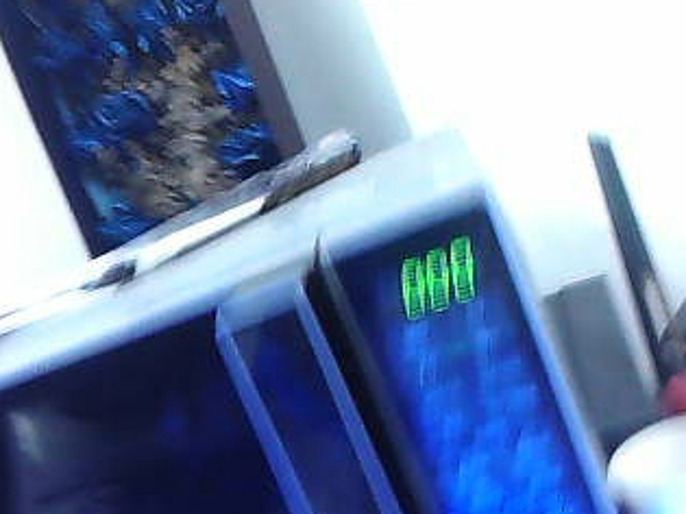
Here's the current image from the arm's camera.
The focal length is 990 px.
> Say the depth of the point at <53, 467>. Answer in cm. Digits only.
47.3
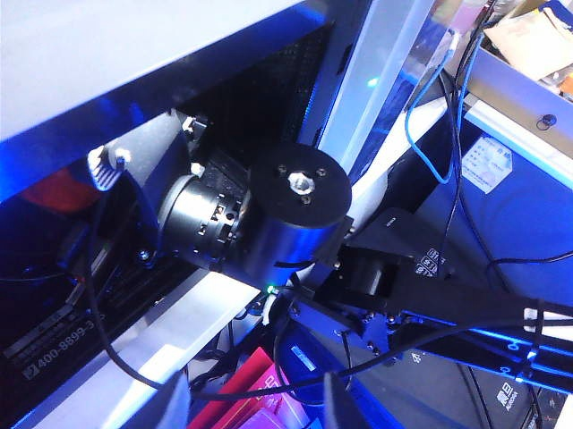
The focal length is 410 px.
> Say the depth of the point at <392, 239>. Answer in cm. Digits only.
75.6
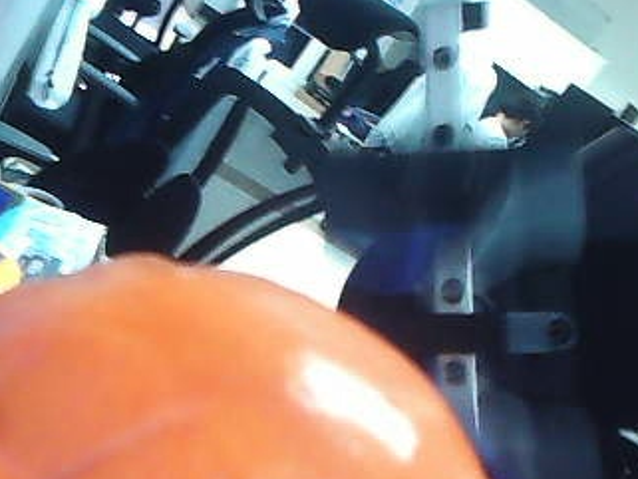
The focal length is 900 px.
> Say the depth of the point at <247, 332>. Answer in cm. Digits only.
7.7
